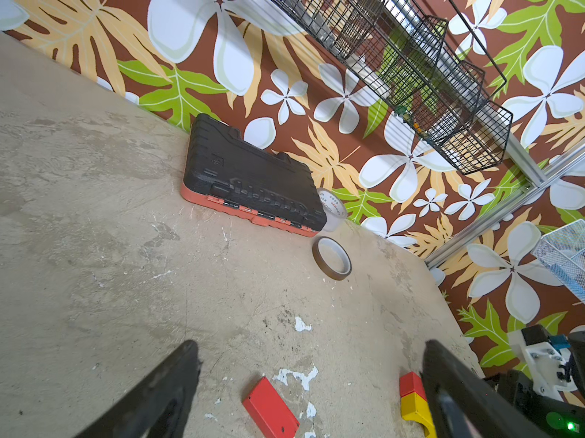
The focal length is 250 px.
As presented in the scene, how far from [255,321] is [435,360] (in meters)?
0.277

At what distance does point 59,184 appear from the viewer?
30.6 cm

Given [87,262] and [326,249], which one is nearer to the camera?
[87,262]

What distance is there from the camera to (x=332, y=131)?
0.563 metres

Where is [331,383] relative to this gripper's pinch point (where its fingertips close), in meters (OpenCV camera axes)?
(0.048, 0.158, 0.238)

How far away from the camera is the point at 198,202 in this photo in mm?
394

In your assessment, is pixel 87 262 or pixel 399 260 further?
pixel 399 260

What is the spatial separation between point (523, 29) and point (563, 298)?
57.3 cm

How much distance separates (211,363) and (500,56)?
0.713 m

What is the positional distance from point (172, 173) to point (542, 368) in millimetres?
584

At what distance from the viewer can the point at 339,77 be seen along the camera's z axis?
494 mm

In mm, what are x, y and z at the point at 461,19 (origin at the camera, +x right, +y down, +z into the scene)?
(303, -334, 413)

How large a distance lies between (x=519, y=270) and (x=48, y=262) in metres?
0.952

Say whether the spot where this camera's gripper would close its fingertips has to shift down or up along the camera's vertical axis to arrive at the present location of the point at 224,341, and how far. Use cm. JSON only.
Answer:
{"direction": "down", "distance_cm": 8.3}

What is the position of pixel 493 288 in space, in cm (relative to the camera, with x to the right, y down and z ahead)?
(59.2, 19.1, 68.1)

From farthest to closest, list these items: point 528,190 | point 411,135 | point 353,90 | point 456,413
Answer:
point 528,190 → point 411,135 → point 353,90 → point 456,413

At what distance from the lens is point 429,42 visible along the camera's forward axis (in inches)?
16.62

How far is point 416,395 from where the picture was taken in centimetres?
36.3

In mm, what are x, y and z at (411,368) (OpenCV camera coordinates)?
(219, 257, 438)

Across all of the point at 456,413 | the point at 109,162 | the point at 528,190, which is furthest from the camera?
the point at 528,190

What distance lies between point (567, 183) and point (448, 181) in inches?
12.32

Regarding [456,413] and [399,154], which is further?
[399,154]

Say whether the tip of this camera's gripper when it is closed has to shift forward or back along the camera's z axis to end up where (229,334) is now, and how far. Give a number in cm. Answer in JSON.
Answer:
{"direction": "forward", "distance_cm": 20.7}

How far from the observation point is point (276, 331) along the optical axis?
33.9cm

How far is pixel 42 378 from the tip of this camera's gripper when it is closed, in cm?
23.4

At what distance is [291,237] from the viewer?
1.590 feet

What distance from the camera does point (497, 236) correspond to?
2.364ft
